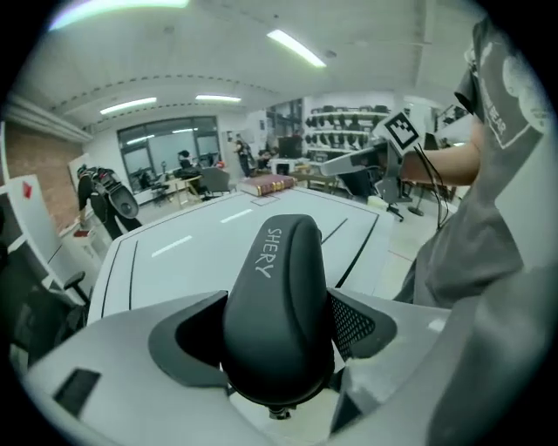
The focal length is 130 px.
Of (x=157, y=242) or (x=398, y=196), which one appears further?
(x=157, y=242)

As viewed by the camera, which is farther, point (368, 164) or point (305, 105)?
point (305, 105)

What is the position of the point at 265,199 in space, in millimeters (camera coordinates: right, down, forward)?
(-46, -91, 492)

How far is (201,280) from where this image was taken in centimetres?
19.6

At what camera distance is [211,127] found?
3955mm

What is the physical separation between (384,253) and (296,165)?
9.132 ft

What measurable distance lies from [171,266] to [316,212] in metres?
0.39

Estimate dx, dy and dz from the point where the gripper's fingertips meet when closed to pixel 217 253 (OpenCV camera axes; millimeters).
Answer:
(-132, 7, 144)

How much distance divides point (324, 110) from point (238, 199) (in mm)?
3353

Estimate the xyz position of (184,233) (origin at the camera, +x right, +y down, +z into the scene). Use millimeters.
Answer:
(-256, 26, 318)

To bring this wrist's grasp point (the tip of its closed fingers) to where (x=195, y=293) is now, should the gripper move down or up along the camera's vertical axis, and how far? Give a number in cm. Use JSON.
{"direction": "down", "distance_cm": 5.6}

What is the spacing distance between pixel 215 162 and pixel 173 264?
5.61 metres

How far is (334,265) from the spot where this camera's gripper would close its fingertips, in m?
0.14

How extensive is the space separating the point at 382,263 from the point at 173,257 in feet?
1.41

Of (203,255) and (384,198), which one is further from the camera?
(203,255)

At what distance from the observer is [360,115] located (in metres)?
1.90

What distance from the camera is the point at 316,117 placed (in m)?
2.56

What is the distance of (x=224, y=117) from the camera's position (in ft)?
13.08

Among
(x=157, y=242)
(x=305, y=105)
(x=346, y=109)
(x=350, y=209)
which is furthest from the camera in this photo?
(x=305, y=105)

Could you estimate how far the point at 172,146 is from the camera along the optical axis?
334.3 cm

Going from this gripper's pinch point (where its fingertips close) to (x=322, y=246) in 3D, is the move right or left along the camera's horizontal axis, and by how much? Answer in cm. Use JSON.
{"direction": "right", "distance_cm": 8.4}

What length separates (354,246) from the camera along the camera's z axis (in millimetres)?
255

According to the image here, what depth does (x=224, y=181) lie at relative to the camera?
1906 millimetres

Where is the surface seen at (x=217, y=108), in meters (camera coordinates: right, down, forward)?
(-2.211, -4.266, 3.675)

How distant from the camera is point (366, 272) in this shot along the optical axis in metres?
0.20

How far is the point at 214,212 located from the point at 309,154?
3.36 m

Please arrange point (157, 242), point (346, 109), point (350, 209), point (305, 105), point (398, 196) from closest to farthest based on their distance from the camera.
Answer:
point (398, 196)
point (157, 242)
point (350, 209)
point (346, 109)
point (305, 105)
